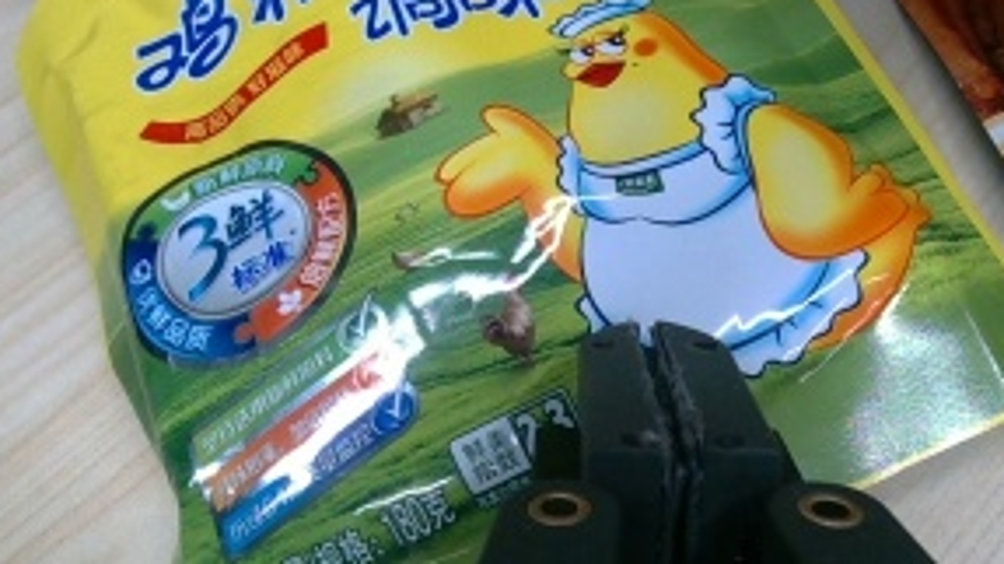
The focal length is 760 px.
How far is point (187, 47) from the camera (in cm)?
14.8
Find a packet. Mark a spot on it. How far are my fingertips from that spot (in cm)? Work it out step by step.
Where the fingertips would meet: pixel (645, 390), depth ~ 11.4 cm
Packet: pixel (439, 141), depth ~ 12.5 cm
Ahead = object depth - fingertip depth = 12.5 - 11.4 = 1.1 cm
Right of the fingertips ~ -3.3 cm
Down from the fingertips ~ -4.0 cm
Total distance = sqrt(ahead**2 + right**2 + down**2) = sqrt(1.1**2 + (-3.3)**2 + (-4.0)**2) = 5.3 cm
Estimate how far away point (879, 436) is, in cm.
10.7
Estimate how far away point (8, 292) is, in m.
0.154
